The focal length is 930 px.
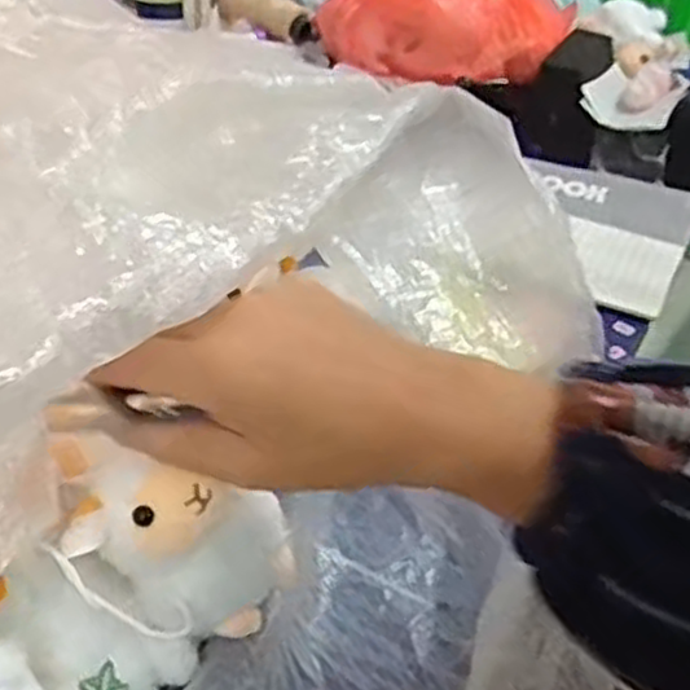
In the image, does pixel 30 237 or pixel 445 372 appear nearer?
pixel 30 237

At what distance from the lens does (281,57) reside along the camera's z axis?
0.932 m

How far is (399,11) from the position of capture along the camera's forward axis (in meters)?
0.834

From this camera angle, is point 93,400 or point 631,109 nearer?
point 93,400

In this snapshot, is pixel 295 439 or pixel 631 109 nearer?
pixel 295 439

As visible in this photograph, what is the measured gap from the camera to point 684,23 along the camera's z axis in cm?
98.9

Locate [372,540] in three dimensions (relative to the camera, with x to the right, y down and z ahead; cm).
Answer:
(1.3, 9.9, 48.0)

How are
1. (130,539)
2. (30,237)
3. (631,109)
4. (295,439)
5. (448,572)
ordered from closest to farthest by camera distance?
(30,237) → (295,439) → (130,539) → (448,572) → (631,109)

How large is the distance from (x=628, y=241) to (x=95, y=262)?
0.512m

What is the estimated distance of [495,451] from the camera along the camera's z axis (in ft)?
1.023

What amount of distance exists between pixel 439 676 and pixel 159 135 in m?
0.267

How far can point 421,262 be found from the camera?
1.636ft

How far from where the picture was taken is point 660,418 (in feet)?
0.983

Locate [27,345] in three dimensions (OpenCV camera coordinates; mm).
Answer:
(-83, 0, 235)

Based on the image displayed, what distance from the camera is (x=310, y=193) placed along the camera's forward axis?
0.346 m

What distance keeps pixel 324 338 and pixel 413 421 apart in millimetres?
40

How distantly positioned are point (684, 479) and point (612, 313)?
35.5 centimetres

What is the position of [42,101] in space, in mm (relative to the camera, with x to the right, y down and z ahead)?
(-113, -91, 332)

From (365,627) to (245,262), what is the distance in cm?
22.1

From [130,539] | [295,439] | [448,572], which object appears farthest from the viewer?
[448,572]

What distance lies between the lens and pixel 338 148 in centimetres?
37.7

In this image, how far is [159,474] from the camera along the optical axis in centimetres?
34.0

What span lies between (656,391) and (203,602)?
0.611 ft
